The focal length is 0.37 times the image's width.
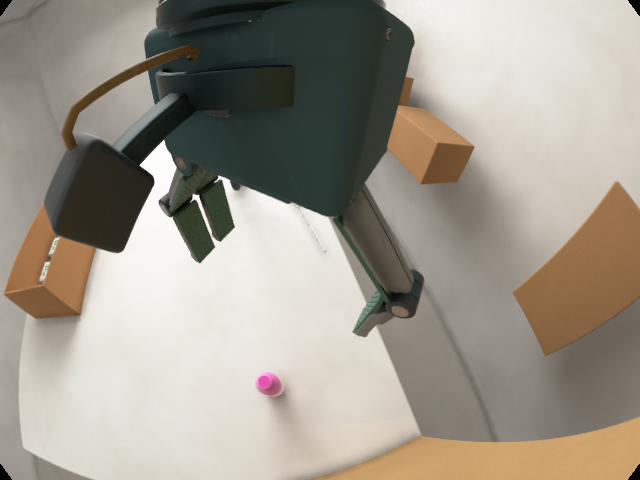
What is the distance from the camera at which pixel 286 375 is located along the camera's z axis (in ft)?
1.736

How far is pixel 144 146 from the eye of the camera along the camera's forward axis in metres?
0.047

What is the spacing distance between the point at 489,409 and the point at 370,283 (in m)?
1.248

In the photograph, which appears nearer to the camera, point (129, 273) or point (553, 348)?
point (553, 348)

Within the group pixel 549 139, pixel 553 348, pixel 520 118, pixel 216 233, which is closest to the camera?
pixel 216 233

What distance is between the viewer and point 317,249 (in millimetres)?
794

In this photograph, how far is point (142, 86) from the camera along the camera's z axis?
1.522 m

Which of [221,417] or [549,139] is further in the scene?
[549,139]

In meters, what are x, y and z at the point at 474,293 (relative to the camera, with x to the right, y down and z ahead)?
(0.890, 0.308, 1.129)

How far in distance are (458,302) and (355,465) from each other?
3.918 ft

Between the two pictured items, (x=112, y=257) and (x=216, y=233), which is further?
(x=112, y=257)

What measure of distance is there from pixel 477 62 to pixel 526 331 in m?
1.341

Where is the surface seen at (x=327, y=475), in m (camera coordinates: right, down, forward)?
(0.018, 0.553, 0.354)

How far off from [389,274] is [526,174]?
107.4 cm

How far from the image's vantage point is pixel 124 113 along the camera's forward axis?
162.6 cm

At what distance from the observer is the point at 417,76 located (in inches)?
45.83

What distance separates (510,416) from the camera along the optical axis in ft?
2.528

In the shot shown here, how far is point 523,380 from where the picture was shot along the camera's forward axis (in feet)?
2.445

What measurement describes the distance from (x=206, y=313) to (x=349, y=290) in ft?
1.433

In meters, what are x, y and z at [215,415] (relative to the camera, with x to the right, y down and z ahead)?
(-0.262, 0.440, 0.433)

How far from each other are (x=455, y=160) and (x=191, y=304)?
1.131m

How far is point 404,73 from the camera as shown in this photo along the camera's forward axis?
0.076m

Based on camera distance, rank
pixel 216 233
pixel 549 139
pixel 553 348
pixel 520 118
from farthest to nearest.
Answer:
pixel 520 118, pixel 549 139, pixel 553 348, pixel 216 233
